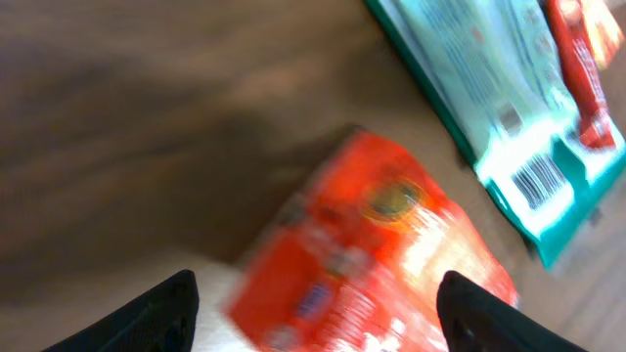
In this image, the depth of the surface at x=277, y=159 is roughly 167mm.
The range from the camera to the surface at x=297, y=100 is 176mm.
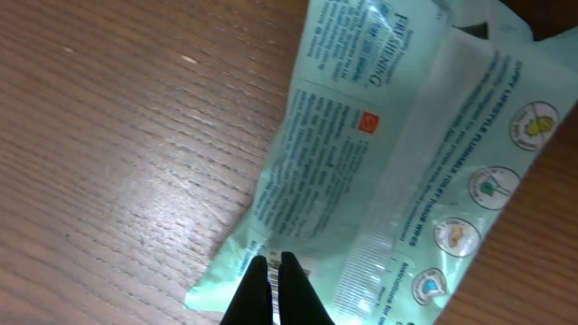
In this image, the depth of the surface at x=356, y=131 is roughly 97mm.
The range from the camera to the surface at x=477, y=78 is 90mm.
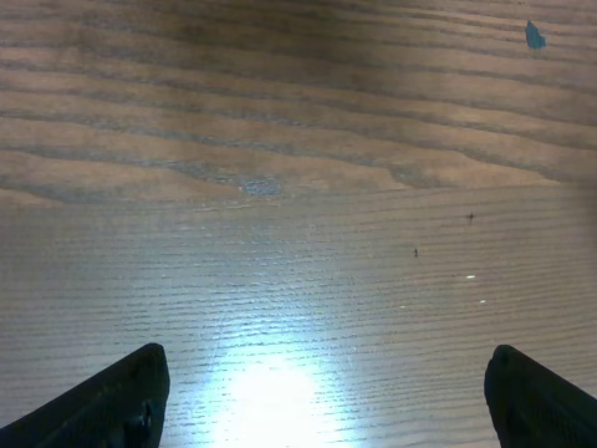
In this image, the depth of the surface at x=321, y=147 is roughly 209mm.
The range from the camera to the surface at x=235, y=259 is 211mm.
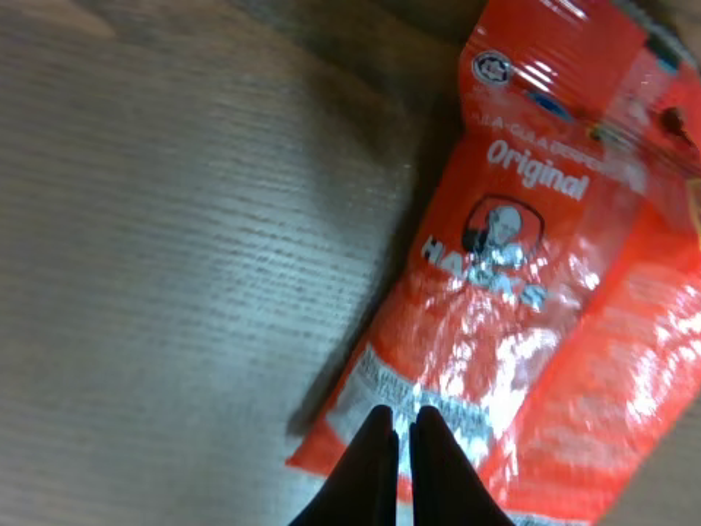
In this image, the depth of the surface at x=212, y=254 is roughly 150mm.
The range from the camera to the surface at x=253, y=190 is 142mm.
